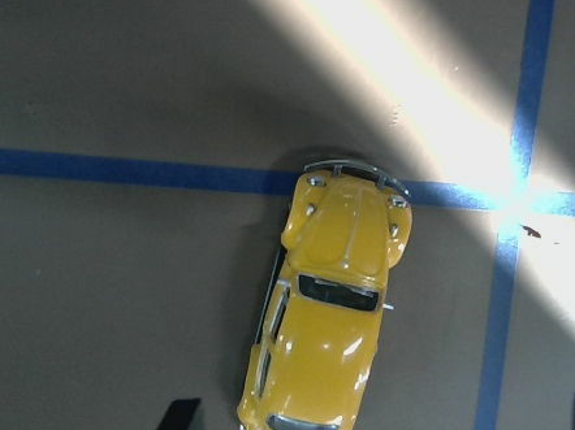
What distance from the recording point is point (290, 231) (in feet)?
0.764

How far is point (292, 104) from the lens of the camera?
0.241m

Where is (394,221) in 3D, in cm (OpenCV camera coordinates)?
(4.2, 0.3, 23.1)

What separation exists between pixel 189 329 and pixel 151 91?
0.327 ft

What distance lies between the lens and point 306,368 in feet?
0.745

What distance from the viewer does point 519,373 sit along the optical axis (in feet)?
0.881

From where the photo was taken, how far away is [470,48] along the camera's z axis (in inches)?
9.39

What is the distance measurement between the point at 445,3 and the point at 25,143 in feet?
0.572

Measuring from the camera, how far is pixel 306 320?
22.5 centimetres

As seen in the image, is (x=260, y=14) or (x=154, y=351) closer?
(x=260, y=14)

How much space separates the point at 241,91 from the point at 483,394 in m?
0.172

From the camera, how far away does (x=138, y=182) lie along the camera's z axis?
0.808 ft

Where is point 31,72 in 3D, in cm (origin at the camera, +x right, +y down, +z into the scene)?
(-9.7, -5.5, 23.6)

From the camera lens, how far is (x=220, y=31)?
0.235 m

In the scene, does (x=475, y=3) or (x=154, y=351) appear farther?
(x=154, y=351)

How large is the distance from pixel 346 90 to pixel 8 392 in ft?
0.618

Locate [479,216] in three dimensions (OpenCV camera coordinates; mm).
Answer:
(83, 1, 253)

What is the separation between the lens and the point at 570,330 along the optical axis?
0.869 ft

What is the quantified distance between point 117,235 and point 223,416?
91mm

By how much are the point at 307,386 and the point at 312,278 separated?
0.135ft

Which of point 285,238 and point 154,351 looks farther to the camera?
point 154,351
